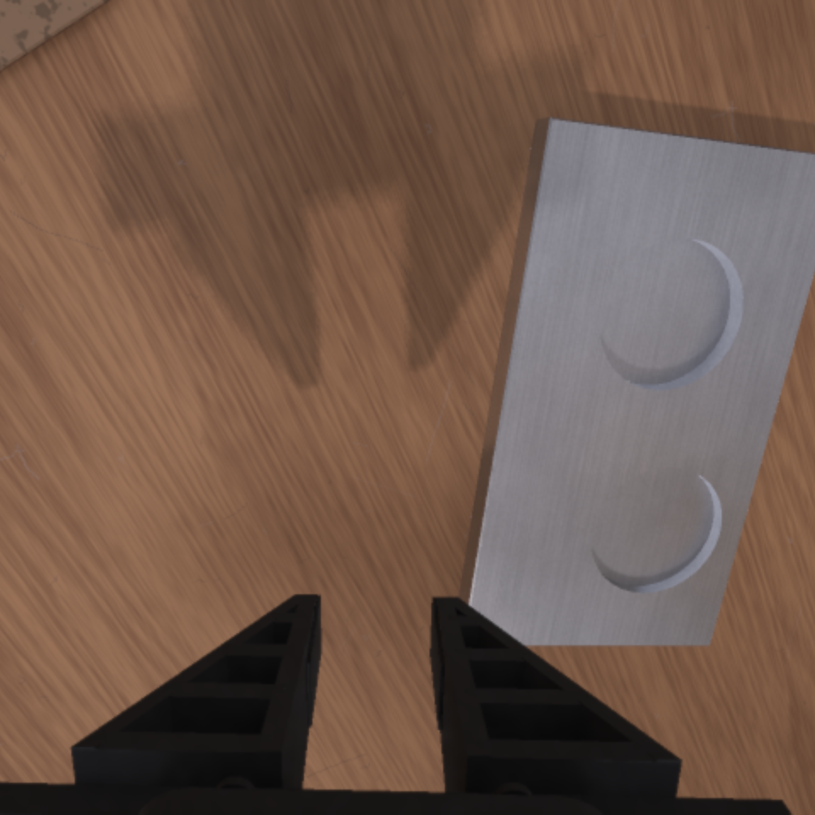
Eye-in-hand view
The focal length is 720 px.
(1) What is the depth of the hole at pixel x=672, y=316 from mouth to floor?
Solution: 0.005 meters
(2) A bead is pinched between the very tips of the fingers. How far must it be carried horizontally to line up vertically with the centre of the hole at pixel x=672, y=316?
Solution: 0.100 meters
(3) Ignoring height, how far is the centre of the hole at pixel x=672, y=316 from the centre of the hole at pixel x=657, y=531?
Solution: 0.062 meters
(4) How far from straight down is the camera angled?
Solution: 21 deg
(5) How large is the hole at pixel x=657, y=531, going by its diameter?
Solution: 0.039 meters
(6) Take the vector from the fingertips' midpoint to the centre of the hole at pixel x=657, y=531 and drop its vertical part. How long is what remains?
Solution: 0.089 meters
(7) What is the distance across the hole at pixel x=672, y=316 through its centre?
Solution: 0.039 meters
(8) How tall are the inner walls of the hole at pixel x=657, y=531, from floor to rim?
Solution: 0.004 meters
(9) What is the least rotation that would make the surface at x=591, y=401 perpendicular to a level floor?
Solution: 90 deg
